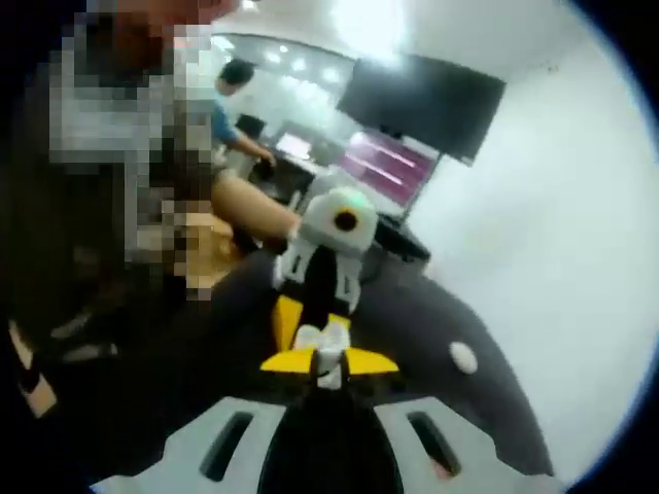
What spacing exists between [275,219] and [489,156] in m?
1.444

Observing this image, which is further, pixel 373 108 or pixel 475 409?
pixel 373 108

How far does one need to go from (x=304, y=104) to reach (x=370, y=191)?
83.64 inches

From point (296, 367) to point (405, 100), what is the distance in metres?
0.846

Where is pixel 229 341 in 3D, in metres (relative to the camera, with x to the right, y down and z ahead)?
(-0.078, 0.072, 0.144)

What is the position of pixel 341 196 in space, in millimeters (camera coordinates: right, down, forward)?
(11, -50, 205)

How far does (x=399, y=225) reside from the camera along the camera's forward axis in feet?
5.071

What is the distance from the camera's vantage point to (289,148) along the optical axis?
7.536 feet

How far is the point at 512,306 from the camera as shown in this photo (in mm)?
525

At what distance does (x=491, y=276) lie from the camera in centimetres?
70.4

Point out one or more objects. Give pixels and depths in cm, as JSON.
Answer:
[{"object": "earphone", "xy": [328, 362], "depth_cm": 11.1}, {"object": "oval case", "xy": [463, 358], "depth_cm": 26.5}]

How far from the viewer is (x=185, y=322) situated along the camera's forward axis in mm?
133

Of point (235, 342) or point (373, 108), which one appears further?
point (373, 108)

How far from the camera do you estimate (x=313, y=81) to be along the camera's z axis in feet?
6.671

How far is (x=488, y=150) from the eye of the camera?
1085 mm

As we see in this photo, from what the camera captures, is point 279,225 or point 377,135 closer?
point 279,225

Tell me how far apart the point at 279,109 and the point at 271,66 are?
697mm

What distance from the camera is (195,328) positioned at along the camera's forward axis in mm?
134
